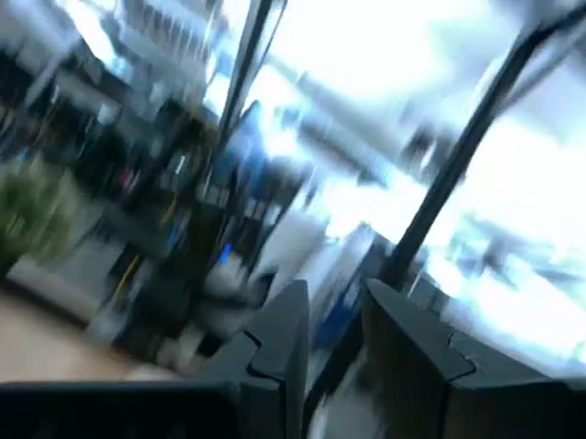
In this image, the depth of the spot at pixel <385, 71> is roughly 2.7 m.
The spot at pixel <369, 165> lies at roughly 3.4 m from the camera.
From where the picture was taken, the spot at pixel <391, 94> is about 2.9 m away.
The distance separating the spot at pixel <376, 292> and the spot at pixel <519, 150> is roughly 3.3 m.
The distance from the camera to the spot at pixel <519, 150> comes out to 2.9 m.
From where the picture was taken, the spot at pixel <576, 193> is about 3.0 m away.
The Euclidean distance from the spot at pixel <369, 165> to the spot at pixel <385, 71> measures 0.9 m.
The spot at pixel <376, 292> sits 0.1 m from the camera.
